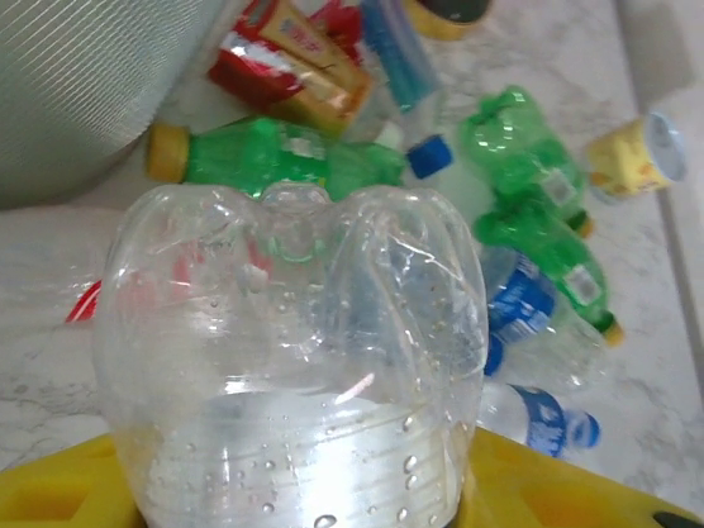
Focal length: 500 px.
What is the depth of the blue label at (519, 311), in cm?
35.1
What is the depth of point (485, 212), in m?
0.429
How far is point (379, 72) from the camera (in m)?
0.394
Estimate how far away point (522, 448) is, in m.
0.080
